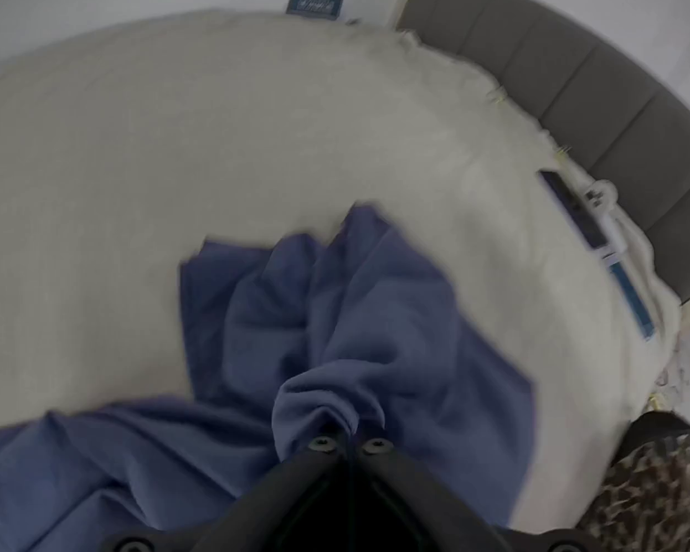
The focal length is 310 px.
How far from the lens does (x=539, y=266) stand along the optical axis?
31.3cm

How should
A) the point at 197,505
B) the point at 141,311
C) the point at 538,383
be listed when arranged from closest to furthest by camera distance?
the point at 197,505, the point at 141,311, the point at 538,383

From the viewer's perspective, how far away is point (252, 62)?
39.5cm

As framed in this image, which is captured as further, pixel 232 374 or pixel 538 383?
pixel 538 383

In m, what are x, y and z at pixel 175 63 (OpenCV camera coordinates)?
(-0.249, -0.311, 0.348)

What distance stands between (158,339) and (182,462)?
0.247 ft

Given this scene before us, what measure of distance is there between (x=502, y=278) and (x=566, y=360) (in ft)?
0.350

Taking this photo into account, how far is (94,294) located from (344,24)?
0.990 meters

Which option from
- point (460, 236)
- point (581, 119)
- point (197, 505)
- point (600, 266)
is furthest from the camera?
point (581, 119)

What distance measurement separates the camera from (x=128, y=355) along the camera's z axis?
0.494 feet

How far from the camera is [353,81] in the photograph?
432mm

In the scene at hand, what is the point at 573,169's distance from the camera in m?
0.480

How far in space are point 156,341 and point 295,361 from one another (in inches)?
3.32

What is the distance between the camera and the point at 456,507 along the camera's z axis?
2.22 inches

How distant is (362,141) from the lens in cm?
33.3

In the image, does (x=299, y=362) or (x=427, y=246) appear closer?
(x=299, y=362)

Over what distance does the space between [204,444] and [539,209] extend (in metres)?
0.461

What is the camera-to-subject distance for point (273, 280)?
0.187 metres

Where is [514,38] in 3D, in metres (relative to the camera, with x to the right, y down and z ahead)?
(0.391, -0.566, 0.529)

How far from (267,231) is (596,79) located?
688mm

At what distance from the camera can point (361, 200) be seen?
278 mm

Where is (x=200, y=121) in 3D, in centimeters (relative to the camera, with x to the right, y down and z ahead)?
(-15.0, -16.1, 27.9)

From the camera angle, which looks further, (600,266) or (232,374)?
(600,266)
